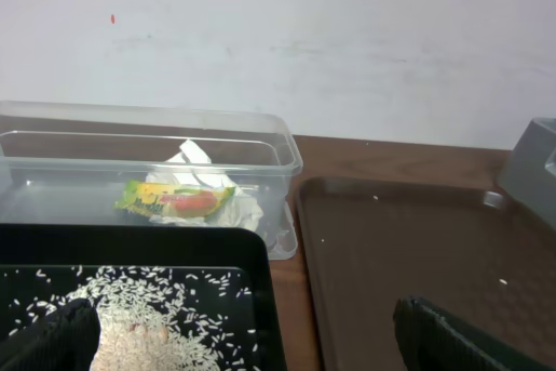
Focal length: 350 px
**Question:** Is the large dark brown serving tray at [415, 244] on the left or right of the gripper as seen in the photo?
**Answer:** Right, I think.

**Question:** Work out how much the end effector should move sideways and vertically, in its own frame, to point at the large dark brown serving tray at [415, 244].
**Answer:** Go 189 mm right and 152 mm down.

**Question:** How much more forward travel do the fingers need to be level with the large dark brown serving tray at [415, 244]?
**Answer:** 252 mm ahead.

